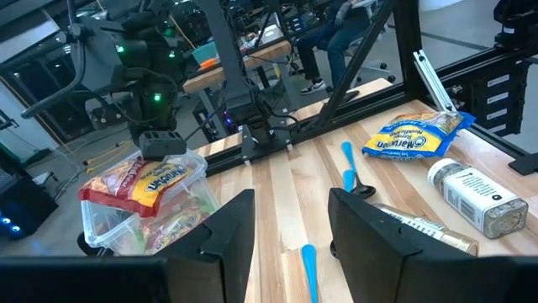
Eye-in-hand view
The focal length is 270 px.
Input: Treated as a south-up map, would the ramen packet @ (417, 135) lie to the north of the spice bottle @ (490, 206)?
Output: no
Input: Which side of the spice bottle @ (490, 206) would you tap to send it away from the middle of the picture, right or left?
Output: left
